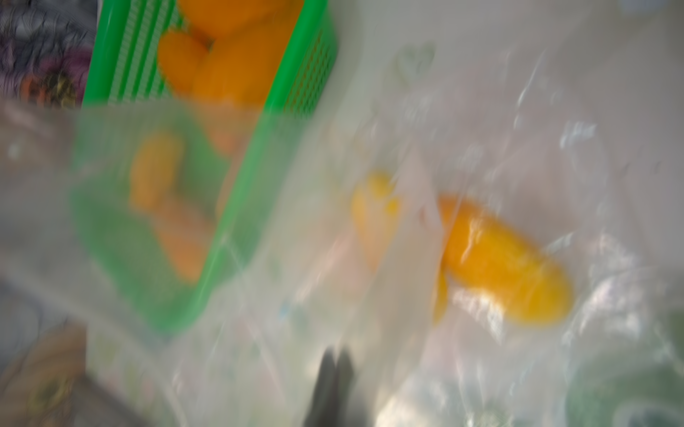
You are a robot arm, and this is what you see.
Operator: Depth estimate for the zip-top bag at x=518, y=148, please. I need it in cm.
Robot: About 20.0 centimetres.
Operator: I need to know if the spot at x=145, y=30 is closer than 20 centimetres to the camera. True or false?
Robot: False.
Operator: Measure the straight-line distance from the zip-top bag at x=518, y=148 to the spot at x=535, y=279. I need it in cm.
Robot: About 10.0 centimetres.
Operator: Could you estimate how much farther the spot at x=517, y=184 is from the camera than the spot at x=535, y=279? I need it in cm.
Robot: About 2.9 centimetres.
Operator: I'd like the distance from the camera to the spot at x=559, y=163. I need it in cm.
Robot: About 18.9 centimetres.
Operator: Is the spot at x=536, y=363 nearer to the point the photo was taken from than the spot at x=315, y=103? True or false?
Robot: True.
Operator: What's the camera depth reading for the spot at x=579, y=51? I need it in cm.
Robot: About 18.4 centimetres.
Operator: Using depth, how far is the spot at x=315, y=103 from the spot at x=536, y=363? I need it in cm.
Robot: About 30.2 centimetres.
